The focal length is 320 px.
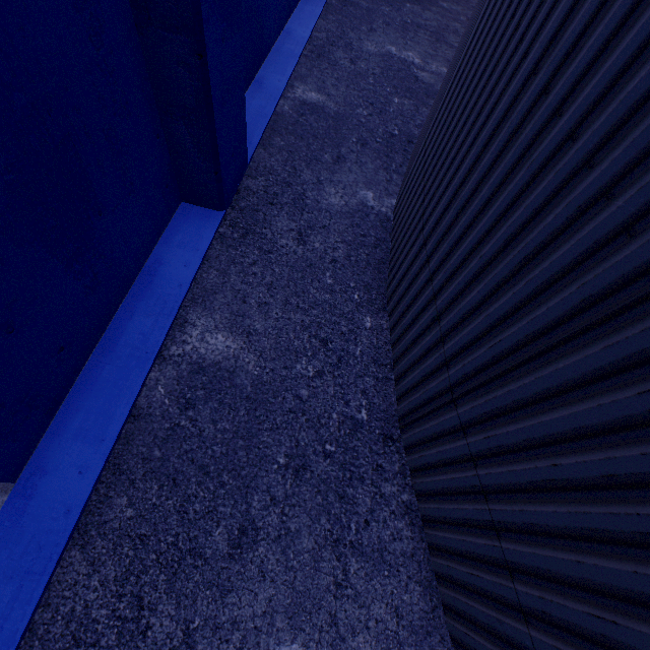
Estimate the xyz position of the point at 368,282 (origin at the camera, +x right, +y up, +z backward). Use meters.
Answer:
(0.50, 0.49, -3.75)

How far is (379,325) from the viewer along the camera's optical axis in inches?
138

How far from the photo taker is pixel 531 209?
162 cm

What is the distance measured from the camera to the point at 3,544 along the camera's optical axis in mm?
2137

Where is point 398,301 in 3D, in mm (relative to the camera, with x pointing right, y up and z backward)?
(750, 243, -3311)

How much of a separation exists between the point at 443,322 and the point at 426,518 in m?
1.58

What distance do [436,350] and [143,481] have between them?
2.43 metres

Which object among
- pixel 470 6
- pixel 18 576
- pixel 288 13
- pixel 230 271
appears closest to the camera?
pixel 18 576

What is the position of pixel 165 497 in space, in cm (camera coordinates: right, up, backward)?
(-121, -130, -245)

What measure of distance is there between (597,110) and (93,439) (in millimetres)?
3577

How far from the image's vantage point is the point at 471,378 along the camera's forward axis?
1.98 m

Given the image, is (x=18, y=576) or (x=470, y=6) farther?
(x=470, y=6)

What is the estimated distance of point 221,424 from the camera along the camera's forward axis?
276 centimetres

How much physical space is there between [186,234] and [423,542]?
372cm

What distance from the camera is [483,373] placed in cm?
187

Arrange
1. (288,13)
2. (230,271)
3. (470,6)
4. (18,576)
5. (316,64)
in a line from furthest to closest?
(470,6)
(288,13)
(316,64)
(230,271)
(18,576)

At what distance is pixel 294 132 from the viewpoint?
15.9 ft

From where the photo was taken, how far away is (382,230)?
4199 millimetres

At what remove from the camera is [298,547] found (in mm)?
2439

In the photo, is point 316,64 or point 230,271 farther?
point 316,64

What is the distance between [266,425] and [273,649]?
57.3 inches

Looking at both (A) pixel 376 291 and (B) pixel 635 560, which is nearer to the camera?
(B) pixel 635 560

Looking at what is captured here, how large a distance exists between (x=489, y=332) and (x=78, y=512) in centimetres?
299
